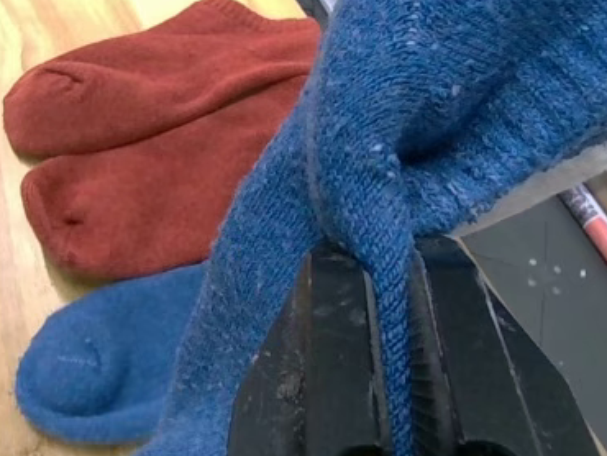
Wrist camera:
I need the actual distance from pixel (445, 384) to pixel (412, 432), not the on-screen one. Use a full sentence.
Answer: The distance of pixel (445, 384) from pixel (412, 432) is about 0.9cm.
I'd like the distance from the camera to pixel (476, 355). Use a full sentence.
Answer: The range from the camera to pixel (476, 355) is 6.8cm.
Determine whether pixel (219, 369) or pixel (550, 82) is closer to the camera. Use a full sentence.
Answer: Of pixel (219, 369) and pixel (550, 82), the lower depth value goes to pixel (550, 82).
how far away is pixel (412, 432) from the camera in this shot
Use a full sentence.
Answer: The camera sees pixel (412, 432) at a depth of 7.3cm.
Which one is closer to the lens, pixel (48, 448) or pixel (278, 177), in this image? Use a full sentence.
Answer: Comparing pixel (48, 448) with pixel (278, 177), the nearer to the camera is pixel (278, 177).
